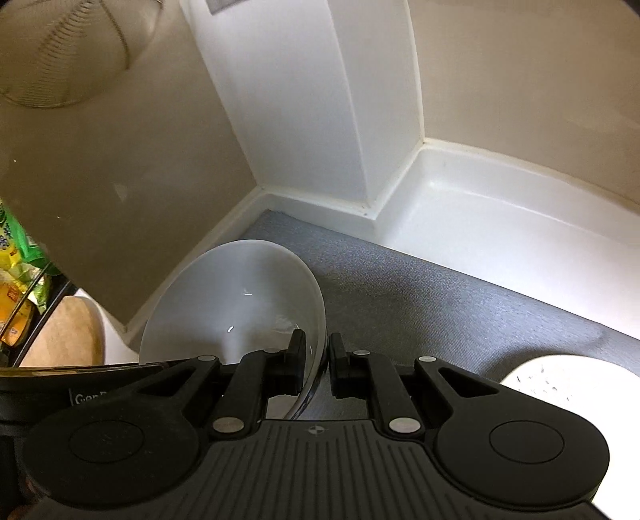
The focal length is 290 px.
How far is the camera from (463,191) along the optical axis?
1.047ft

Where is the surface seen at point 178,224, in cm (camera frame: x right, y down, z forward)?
(-13.2, -4.2, 26.7)

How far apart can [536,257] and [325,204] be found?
0.220 meters

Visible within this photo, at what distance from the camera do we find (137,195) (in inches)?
8.73

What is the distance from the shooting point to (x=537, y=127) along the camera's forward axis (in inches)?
8.76

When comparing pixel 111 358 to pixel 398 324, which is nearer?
pixel 398 324

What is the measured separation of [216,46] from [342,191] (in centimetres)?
18.4

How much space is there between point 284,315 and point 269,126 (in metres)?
0.181

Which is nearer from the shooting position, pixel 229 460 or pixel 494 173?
pixel 229 460

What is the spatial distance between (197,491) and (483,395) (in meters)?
0.073

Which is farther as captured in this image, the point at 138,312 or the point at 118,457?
the point at 138,312

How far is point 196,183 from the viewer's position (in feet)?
0.878

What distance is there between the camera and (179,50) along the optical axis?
7.61 inches

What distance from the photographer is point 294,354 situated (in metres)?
0.102

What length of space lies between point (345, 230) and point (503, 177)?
19.3 centimetres

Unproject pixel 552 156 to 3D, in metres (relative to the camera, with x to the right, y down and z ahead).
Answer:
(0.255, -0.121, 0.231)

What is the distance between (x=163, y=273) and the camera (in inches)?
10.60

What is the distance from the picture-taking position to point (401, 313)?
24.1 cm

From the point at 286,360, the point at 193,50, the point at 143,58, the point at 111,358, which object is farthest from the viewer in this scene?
the point at 111,358

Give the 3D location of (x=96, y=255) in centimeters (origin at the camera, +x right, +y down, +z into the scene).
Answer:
(-18.7, -1.2, 20.6)

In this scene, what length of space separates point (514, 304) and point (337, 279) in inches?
6.37

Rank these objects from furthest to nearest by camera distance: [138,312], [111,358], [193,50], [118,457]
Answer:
[111,358] > [138,312] > [193,50] > [118,457]

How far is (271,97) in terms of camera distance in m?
0.224
